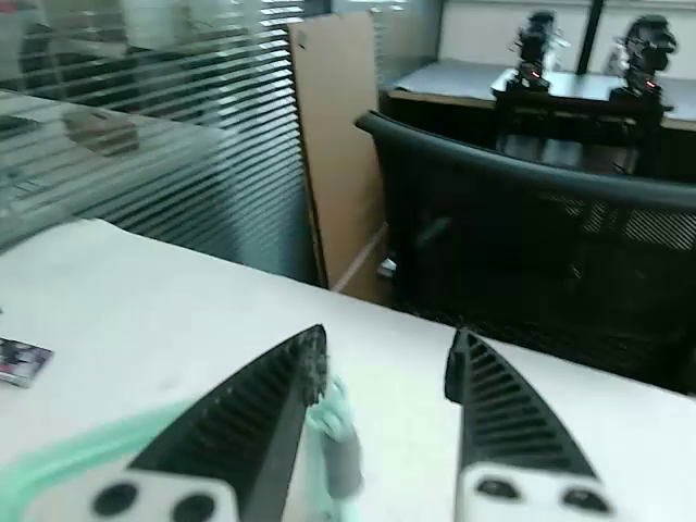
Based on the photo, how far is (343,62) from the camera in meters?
1.182

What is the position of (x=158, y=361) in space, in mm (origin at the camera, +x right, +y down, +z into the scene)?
(-202, 101, 498)

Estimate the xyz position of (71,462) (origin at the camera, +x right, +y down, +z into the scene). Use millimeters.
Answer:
(-234, 164, 399)

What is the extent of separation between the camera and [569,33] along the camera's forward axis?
5.266 feet

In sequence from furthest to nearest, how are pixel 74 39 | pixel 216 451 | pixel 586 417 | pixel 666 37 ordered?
pixel 666 37 → pixel 74 39 → pixel 586 417 → pixel 216 451

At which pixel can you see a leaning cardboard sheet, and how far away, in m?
(338,143), 1.216 m

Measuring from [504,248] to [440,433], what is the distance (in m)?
0.255

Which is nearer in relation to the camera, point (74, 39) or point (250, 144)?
point (74, 39)

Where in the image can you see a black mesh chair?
(522, 250)

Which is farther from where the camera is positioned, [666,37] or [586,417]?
[666,37]

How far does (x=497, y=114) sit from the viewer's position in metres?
1.168

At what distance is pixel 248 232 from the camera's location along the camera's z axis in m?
1.128

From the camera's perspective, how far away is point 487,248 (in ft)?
1.994

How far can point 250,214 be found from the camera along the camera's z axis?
1116 mm

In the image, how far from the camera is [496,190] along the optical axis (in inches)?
20.43

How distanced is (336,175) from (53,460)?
929 millimetres

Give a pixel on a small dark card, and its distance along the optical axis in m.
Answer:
(20, 362), 0.479 m

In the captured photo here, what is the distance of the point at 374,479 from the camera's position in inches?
15.39

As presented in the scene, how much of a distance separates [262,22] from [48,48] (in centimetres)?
44.6

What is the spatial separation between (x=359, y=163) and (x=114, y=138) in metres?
0.681
